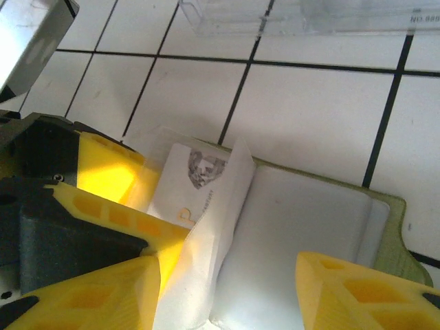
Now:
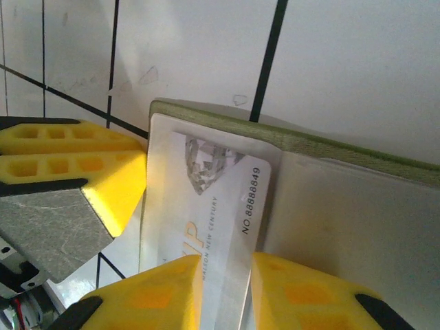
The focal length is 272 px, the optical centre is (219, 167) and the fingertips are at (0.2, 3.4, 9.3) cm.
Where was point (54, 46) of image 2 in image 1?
[80, 108]
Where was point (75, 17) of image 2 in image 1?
[107, 94]
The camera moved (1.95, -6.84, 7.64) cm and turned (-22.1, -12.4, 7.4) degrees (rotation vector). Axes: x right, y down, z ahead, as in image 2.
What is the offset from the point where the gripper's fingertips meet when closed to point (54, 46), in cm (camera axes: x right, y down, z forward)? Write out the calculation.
In image 1: (80, 108)
Lens distortion: small
With the camera's turn undone = (80, 108) rotated by (22.1, 12.4, -7.4) degrees = (119, 11)
Disparity in x = 119 - 54 = 65 px
Pixels from centre = 119 - 219 = -100 px
Depth = (focal length * move right - pixels from centre * move ahead) / disparity = (272 * 1.95 - (-100) * 7.64) / 65 = (530.4 - (-764)) / 65 = 1294.4 / 65 = 19.9 cm
Right of the camera ≈ -12.3 cm
Down from the camera ≈ -8.9 cm
From the fingertips = (right, down, depth) - fingertips = (-12.3, -8.9, 19.9) - (0.2, 3.4, 9.3) = (-12.5, -12.3, 10.6) cm
Between the fingers? no
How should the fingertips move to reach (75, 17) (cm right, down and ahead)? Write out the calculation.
In image 1: (107, 94)
Lens distortion: small
With the camera's turn undone = (107, 94) rotated by (22.1, 12.4, -7.4) degrees = (141, -13)
Disparity in x = 141 - 75 = 66 px
Pixels from centre = 141 - 219 = -78 px
Depth = (focal length * move right - pixels from centre * move ahead) / disparity = (272 * 1.95 - (-78) * 7.64) / 66 = (530.4 - (-595.92)) / 66 = 1126.32 / 66 = 17.1 cm
Right of the camera ≈ -9.2 cm
Down from the camera ≈ -9.6 cm
From the fingertips = (right, down, depth) - fingertips = (-9.2, -9.6, 17.1) - (0.2, 3.4, 9.3) = (-9.4, -13.0, 7.8) cm
Between the fingers? no
